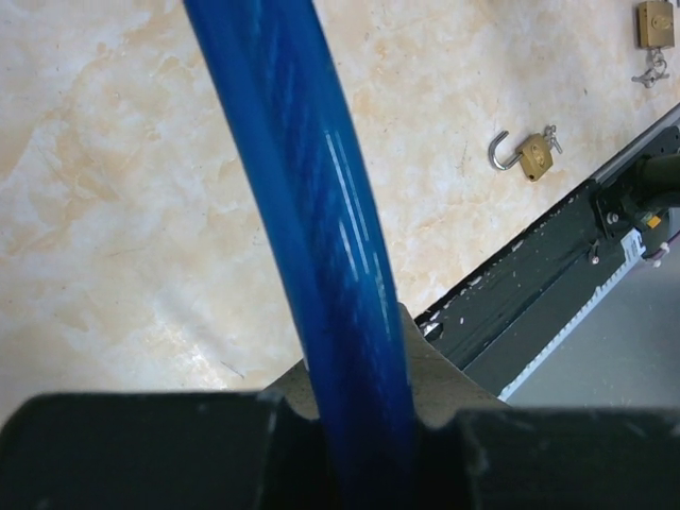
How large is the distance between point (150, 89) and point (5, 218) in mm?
106

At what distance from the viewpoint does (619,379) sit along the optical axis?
1.752ft

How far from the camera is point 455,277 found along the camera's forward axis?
16.06 inches

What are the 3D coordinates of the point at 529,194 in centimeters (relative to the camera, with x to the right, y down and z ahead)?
(19.0, -6.0, 44.6)

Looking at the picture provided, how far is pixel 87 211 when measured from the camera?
0.904 ft

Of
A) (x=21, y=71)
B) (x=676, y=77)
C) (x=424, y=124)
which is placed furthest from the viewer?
(x=676, y=77)

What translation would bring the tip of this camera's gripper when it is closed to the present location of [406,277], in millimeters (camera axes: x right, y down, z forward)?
(44, 0, 234)

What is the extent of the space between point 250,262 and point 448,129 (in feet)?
0.678

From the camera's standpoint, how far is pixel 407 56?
0.368 m

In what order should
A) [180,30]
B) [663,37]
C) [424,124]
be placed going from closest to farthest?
[180,30]
[424,124]
[663,37]

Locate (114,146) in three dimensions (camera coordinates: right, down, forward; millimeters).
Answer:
(-132, -64, 279)

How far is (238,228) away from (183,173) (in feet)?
0.161

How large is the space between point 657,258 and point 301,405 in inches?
24.82

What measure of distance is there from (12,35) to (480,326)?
0.393 m

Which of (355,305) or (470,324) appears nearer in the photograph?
(355,305)

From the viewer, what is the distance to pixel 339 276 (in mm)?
64

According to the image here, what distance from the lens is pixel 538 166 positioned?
43.3 centimetres

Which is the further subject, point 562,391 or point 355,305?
point 562,391

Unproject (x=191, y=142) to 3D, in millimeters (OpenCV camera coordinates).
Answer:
(-93, -71, 299)

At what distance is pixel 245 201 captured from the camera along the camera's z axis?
31.7 cm

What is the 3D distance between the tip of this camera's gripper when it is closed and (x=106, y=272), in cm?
20.1

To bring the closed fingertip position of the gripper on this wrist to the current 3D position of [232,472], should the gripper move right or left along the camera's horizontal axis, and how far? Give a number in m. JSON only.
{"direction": "left", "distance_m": 0.021}

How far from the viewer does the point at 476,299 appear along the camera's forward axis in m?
0.419

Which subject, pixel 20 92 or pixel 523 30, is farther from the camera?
pixel 523 30

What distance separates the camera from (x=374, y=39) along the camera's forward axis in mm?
354

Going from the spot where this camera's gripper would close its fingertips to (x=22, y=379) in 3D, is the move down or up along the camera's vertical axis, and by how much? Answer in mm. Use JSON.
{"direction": "down", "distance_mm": 50}

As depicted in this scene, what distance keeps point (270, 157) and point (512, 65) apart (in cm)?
43.5
